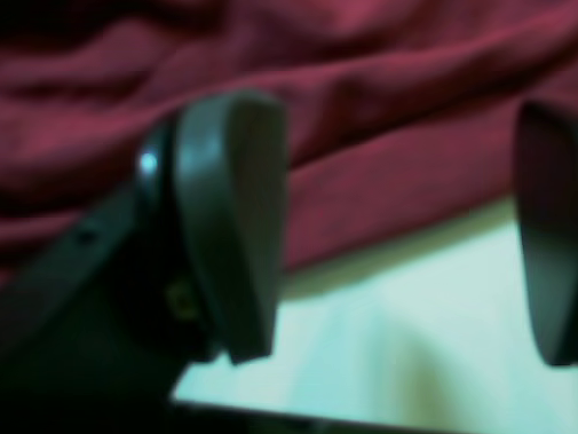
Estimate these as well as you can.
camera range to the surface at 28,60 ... 17 centimeters
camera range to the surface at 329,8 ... 16 centimeters
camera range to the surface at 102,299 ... 8 centimeters
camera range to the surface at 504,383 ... 15 centimeters
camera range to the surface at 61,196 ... 15 centimeters
